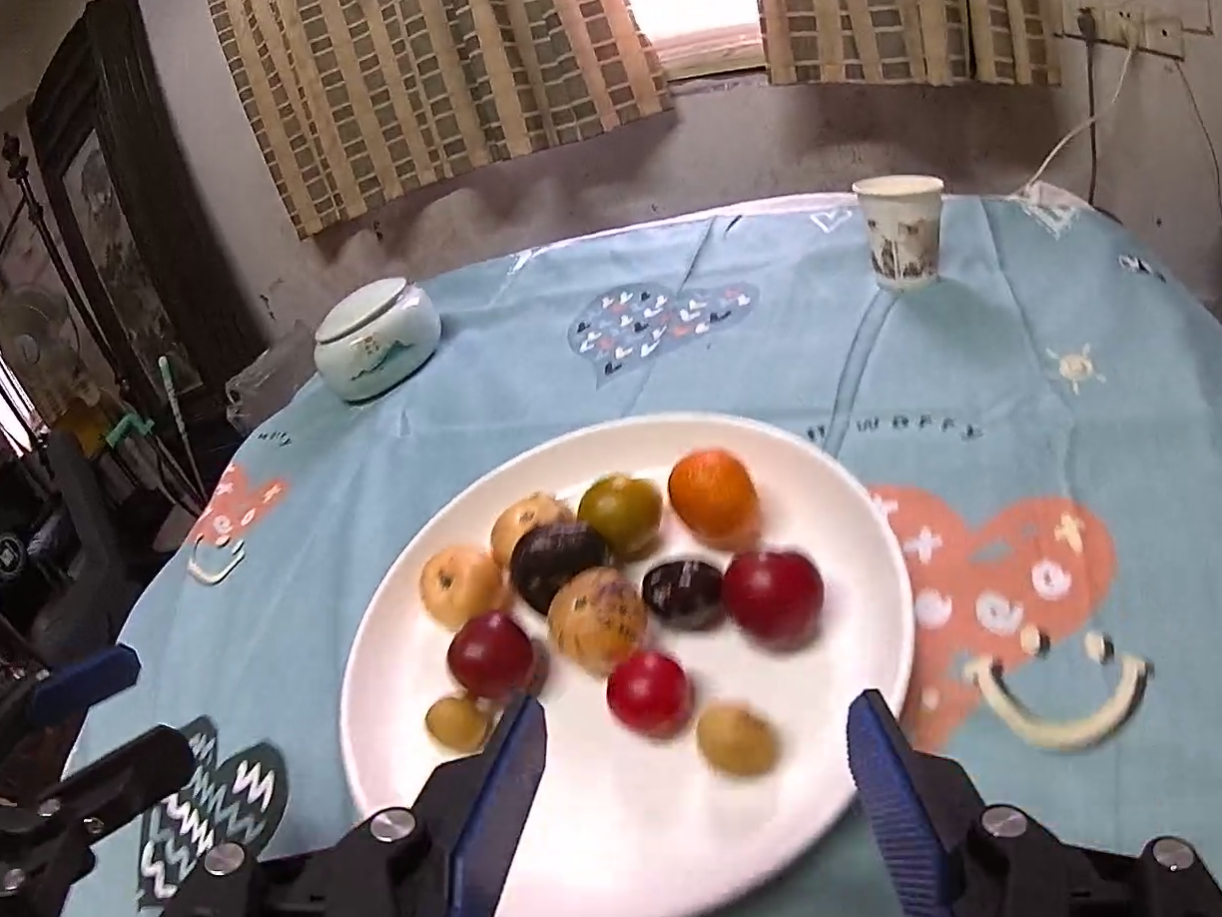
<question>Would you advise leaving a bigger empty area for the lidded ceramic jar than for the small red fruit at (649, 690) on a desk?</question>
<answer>yes</answer>
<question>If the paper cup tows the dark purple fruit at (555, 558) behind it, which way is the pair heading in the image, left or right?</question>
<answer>right</answer>
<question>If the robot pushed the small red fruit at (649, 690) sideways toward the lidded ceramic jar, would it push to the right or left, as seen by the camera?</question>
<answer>left</answer>
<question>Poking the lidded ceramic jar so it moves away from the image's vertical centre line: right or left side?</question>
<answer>right</answer>
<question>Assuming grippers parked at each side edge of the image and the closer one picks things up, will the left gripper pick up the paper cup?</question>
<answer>no</answer>
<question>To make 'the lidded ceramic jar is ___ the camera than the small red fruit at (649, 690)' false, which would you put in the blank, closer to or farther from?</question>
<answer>closer to</answer>
